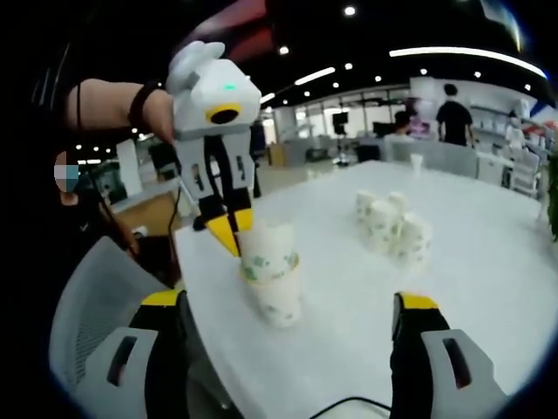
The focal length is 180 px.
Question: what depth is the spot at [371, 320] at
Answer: 18.9 centimetres.

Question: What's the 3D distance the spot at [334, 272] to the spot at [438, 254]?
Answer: 21.2 centimetres.

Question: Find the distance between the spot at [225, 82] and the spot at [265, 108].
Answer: 618.8 centimetres.

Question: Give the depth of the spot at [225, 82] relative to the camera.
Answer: 10.4 centimetres.

